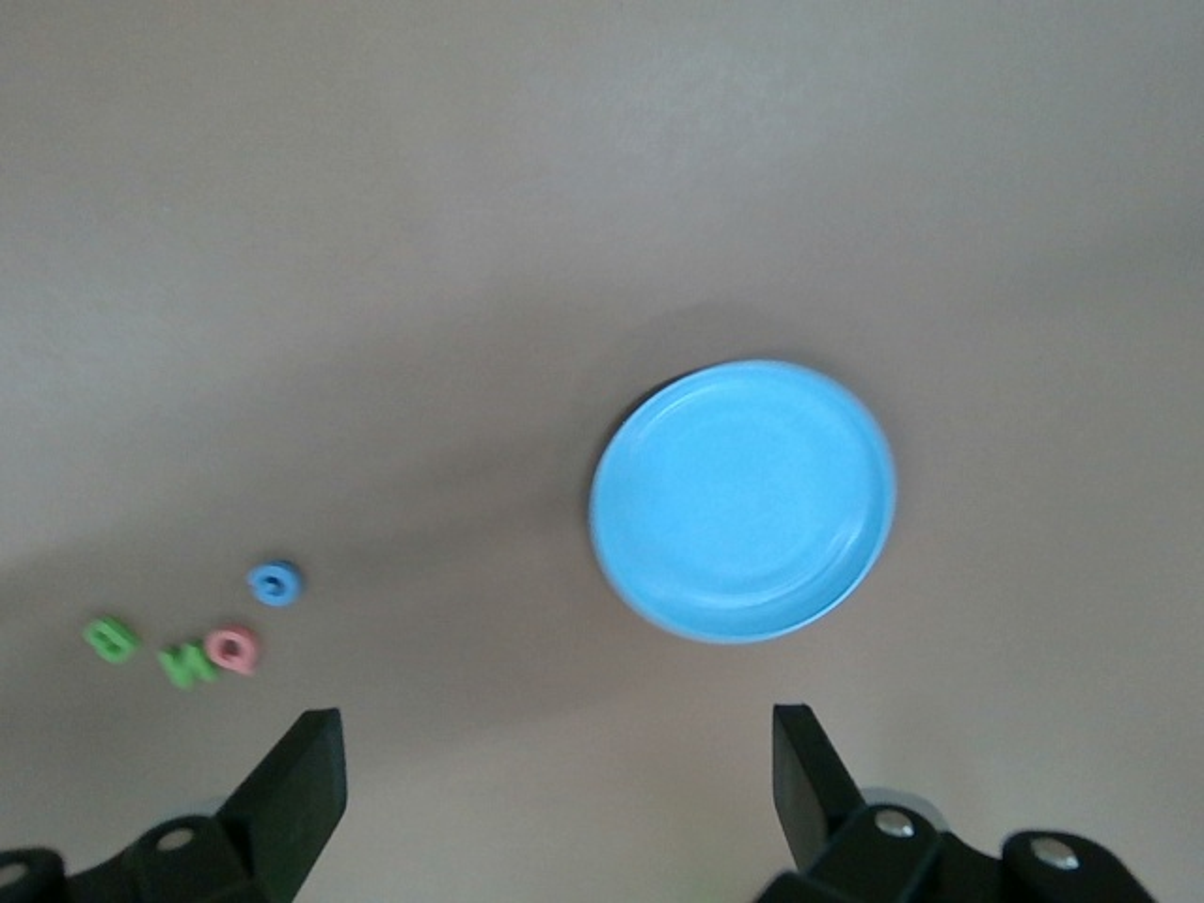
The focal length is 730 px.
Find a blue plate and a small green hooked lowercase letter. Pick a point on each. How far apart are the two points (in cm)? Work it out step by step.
Blue plate: pixel (742, 503), depth ≈ 49.9 cm
Small green hooked lowercase letter: pixel (106, 634), depth ≈ 52.7 cm
Offset in the image plane ≈ 46.9 cm
Depth offset = 52.7 - 49.9 = 2.8 cm
Distance = sqrt(offset in the image plane^2 + depth offset^2) = sqrt(46.9^2 + 2.8^2) = 47.0 cm
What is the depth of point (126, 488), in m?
0.495
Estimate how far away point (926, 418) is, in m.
0.487
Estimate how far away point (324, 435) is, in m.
0.486
